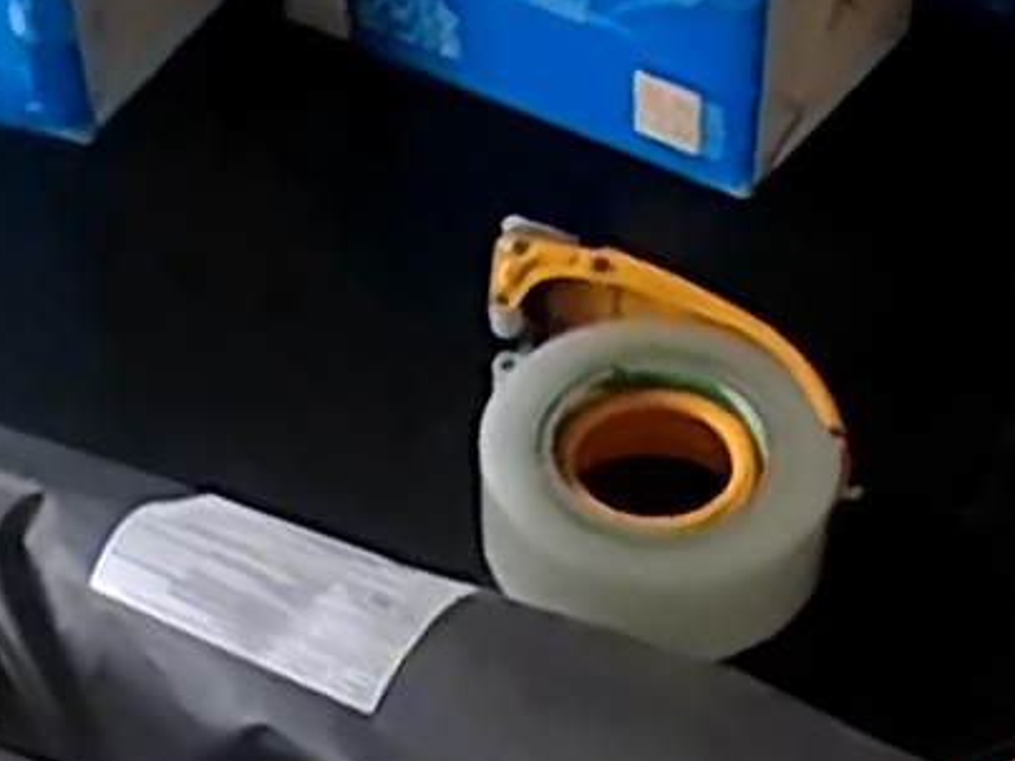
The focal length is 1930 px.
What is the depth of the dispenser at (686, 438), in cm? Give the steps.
Opposite edges: (660, 266), (660, 647)
Real size ≈ 13.9 cm
Size in pixels = 647 - 266 = 381 px
Distance from the camera = focal length · real size / size in pixels = 1930 · 13.9 / 381 = 70.4 cm
